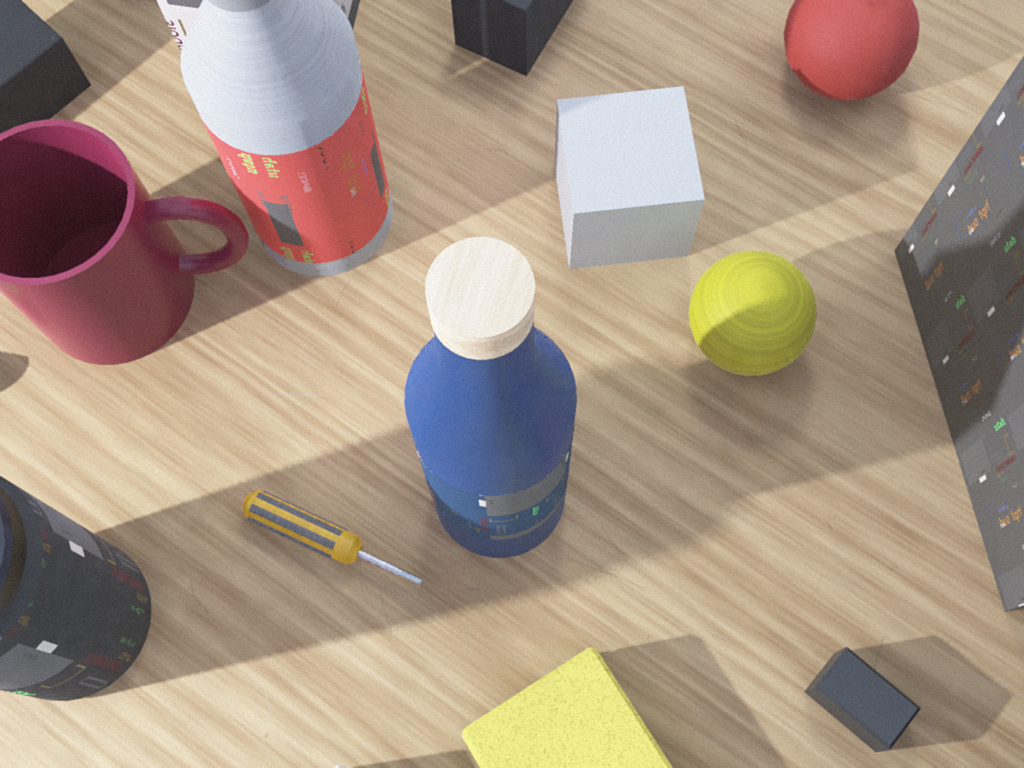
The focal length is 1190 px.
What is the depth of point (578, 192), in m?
0.529
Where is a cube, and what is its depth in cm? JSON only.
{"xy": [627, 177], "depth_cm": 53.1}
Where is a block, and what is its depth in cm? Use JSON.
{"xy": [862, 700], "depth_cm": 48.9}
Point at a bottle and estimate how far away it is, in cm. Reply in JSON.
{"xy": [491, 403], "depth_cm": 37.2}
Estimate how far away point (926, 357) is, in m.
0.563
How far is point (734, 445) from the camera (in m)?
0.550
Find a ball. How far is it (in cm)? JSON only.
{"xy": [752, 313], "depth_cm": 51.3}
